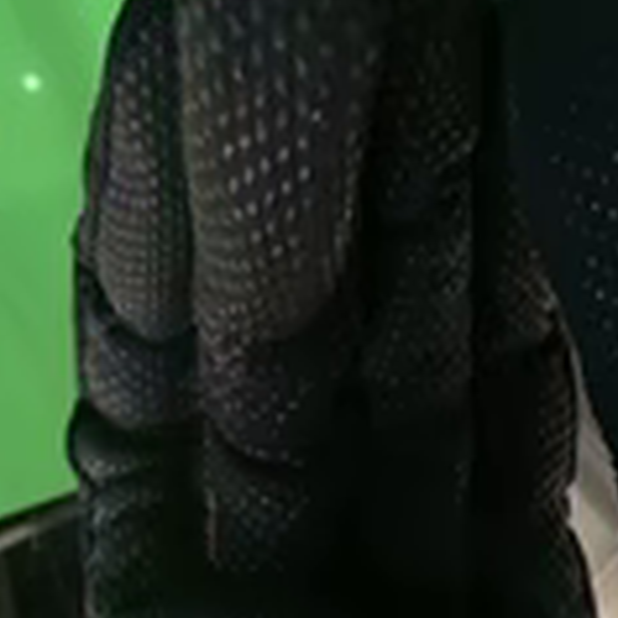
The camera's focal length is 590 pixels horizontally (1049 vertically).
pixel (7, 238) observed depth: 1116 mm
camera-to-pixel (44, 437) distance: 1255 mm
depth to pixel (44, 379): 1228 mm
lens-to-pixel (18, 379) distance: 1194 mm
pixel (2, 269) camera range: 1122 mm
